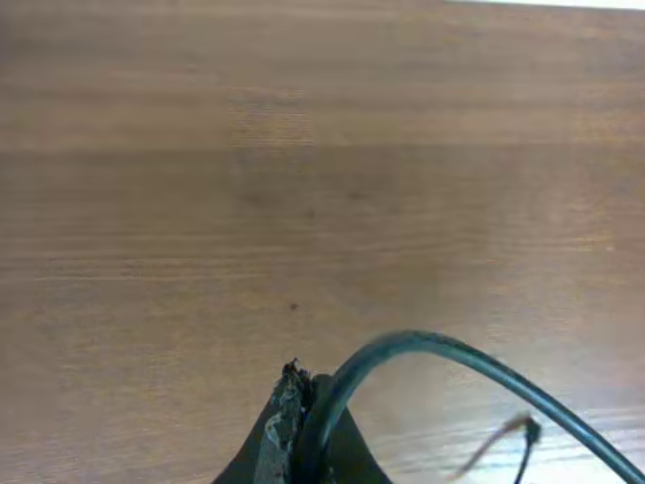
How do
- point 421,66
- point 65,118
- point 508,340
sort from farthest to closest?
point 421,66
point 508,340
point 65,118

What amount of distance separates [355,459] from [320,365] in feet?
0.91

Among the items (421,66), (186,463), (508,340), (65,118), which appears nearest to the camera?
(186,463)

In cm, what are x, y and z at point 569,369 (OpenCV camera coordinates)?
(20.8, 10.7, 36.9)

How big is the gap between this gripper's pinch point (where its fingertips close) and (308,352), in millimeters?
240

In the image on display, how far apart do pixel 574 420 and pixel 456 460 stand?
0.11 meters

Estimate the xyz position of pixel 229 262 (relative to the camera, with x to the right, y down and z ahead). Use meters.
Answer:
(-0.071, 0.016, 0.331)

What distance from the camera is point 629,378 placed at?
0.38 m

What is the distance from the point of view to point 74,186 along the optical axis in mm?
320

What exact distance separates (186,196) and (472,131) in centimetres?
25.6

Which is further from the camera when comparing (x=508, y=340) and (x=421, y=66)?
(x=421, y=66)

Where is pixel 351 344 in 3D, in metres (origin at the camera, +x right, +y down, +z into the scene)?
(0.022, 0.079, 0.338)

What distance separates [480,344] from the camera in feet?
1.18

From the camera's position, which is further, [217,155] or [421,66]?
[421,66]

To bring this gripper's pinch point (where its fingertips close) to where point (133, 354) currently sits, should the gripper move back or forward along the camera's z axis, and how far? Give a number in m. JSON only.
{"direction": "forward", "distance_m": 0.211}

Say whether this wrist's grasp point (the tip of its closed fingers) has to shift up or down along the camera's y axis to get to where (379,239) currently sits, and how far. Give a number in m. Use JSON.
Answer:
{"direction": "up", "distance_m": 0.036}

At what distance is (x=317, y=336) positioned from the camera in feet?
1.09

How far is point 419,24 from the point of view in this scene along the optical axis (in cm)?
40.5

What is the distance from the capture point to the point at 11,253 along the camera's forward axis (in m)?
0.30

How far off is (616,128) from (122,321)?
1.563 feet

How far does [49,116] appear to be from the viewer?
1.067ft

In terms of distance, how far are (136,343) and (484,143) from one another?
0.33 m

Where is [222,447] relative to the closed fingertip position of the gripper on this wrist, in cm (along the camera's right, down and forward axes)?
(-6.8, 11.1, 21.1)

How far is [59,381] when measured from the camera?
0.29 metres

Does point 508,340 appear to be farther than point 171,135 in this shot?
Yes

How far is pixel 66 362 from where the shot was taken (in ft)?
0.97

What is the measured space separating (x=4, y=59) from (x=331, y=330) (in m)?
0.33
